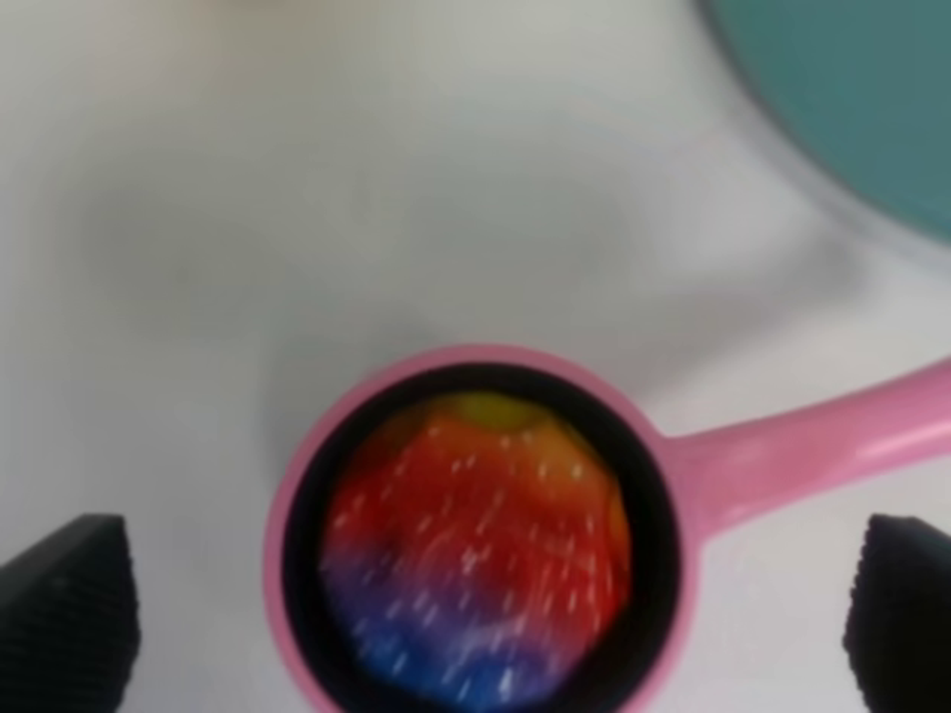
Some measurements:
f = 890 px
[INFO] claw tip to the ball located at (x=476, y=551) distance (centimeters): 4
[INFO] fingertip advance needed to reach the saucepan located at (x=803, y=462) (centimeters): 5
